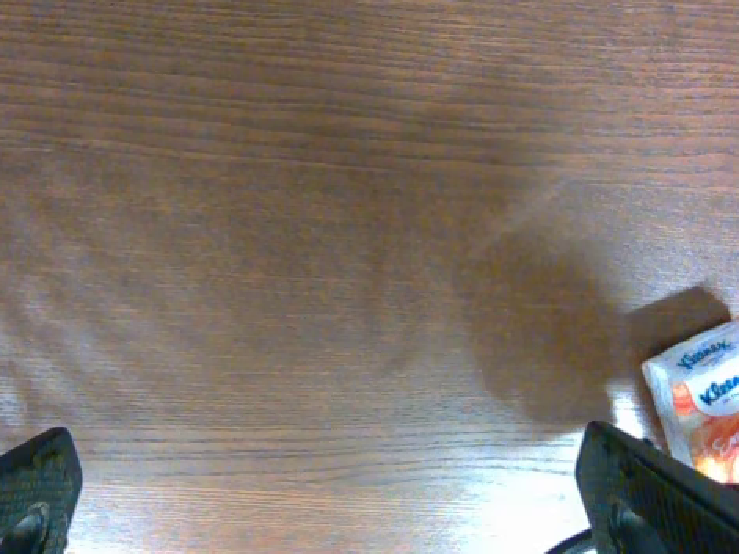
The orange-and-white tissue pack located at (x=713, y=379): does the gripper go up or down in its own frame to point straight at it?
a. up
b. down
b. down

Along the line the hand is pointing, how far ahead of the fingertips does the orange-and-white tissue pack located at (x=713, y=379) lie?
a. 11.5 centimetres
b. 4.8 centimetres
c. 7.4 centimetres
a. 11.5 centimetres

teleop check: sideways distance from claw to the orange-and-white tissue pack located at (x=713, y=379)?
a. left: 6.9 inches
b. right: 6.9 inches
b. right: 6.9 inches

